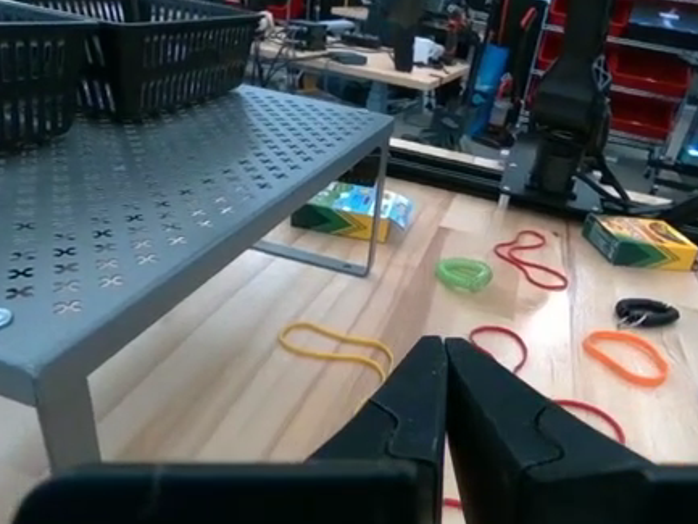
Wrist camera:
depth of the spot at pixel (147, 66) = 11.5 inches
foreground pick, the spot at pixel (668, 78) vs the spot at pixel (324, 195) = The spot at pixel (324, 195)
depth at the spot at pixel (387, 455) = 2.4 inches
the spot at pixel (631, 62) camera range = 136.1 inches
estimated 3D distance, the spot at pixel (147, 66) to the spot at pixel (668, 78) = 157.0 inches
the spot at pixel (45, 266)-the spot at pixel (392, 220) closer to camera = The spot at pixel (45, 266)
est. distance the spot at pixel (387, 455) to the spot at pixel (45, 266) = 5.6 inches
